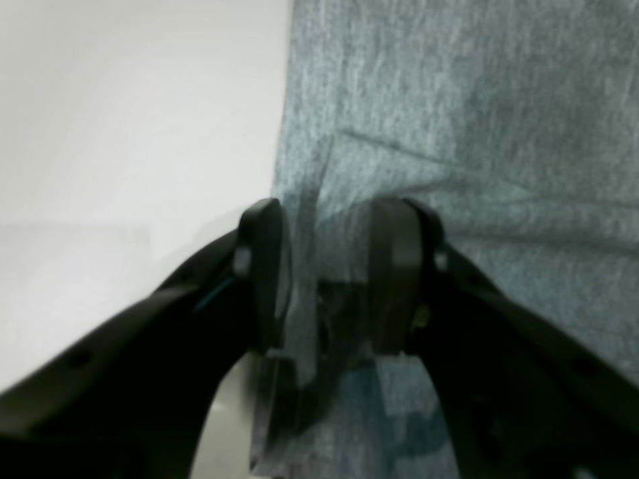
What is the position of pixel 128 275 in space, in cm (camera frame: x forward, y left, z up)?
(11.9, 6.1, -1.2)

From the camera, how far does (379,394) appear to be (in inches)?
4.46

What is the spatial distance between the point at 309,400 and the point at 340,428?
0.53 inches

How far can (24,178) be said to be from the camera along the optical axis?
0.376ft

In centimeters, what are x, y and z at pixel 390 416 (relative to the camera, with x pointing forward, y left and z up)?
(11.4, -2.3, -5.7)

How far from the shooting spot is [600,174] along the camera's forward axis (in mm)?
117

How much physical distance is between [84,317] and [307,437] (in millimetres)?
81

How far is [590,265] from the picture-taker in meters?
0.117

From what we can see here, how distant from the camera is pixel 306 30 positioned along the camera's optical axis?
0.113 m

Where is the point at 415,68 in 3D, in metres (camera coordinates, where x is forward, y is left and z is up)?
(0.111, -0.030, 0.053)

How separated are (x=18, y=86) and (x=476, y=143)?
0.463ft

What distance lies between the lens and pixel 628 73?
0.114 metres

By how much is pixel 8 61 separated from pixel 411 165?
4.90 inches

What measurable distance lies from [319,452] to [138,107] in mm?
124

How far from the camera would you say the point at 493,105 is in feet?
0.371

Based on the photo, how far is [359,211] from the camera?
0.358 ft

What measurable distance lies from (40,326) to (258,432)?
0.251 feet

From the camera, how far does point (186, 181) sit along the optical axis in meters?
0.120
